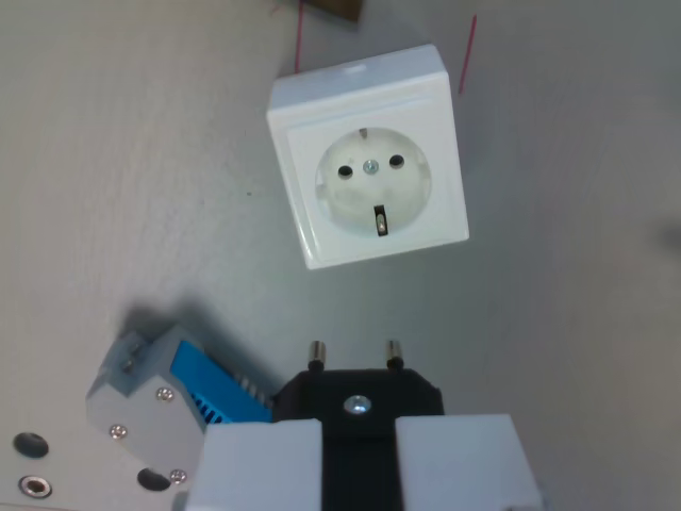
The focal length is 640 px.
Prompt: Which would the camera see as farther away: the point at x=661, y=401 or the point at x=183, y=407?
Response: Looks like the point at x=661, y=401.

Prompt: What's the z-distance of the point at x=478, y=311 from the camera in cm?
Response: Estimated at 30 cm.

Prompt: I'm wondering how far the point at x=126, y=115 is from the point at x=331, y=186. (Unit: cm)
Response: Straight line: 9 cm.

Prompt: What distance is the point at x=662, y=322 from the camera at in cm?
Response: 31 cm or so.

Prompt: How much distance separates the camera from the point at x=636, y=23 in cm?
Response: Close to 25 cm.

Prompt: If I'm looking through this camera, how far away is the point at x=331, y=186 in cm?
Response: Around 23 cm.

